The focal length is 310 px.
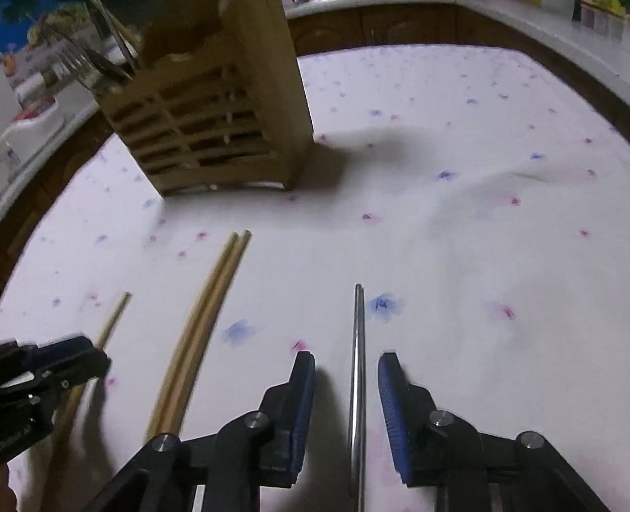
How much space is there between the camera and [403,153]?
20.8 centimetres

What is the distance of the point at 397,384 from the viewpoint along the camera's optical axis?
0.095m

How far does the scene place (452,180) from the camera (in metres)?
0.178

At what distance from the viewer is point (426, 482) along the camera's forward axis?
0.060 m

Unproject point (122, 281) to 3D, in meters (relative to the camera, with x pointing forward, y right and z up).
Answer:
(0.205, -0.150, -0.016)

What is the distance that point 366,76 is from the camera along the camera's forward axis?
0.332 m

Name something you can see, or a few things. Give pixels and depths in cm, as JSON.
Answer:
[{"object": "thin metal chopstick", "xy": [358, 364], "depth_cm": 12.5}, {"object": "white flowered cloth", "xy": [486, 238], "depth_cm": 14.6}]

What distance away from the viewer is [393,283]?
146 millimetres

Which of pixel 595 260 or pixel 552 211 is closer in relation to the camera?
pixel 595 260

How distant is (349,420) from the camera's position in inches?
4.37

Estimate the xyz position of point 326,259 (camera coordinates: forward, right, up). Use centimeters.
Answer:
(16.6, 0.6, -0.2)

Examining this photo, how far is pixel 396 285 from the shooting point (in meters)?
0.144

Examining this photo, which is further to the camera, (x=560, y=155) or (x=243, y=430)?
(x=560, y=155)

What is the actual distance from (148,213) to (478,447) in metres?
0.288

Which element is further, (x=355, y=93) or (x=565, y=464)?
(x=355, y=93)

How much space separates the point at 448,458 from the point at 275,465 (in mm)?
43

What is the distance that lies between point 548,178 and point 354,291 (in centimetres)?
15.4

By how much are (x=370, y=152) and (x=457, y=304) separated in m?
0.136
